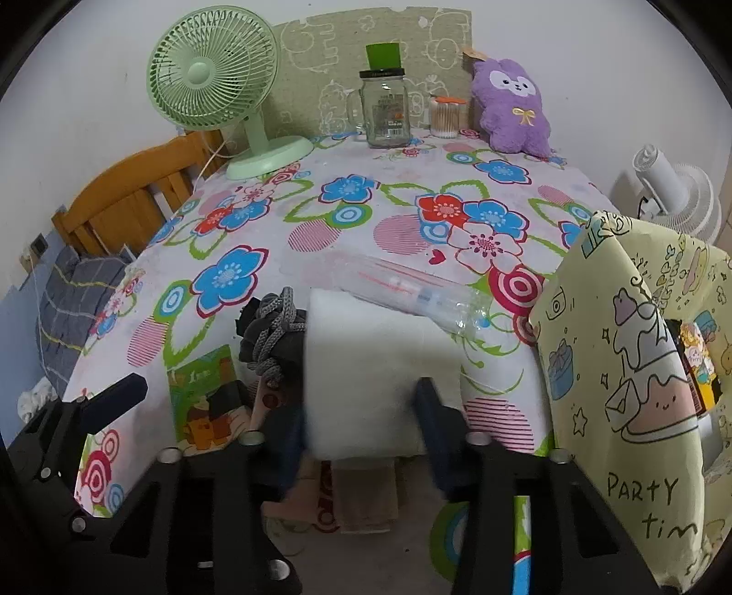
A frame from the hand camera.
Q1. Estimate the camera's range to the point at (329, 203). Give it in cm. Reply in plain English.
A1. From the viewpoint of this photo, the point at (329, 203) is 30.3 cm away.

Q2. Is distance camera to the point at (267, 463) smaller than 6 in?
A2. yes

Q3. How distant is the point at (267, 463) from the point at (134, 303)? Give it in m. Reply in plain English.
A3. The distance of the point at (134, 303) from the point at (267, 463) is about 0.302 m.

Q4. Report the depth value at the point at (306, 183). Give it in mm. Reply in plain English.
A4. From where the picture was taken, the point at (306, 183) is about 354 mm away.

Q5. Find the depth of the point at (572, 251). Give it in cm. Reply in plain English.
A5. In this image, the depth of the point at (572, 251) is roughly 10.8 cm.

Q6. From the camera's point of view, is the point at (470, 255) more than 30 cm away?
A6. no

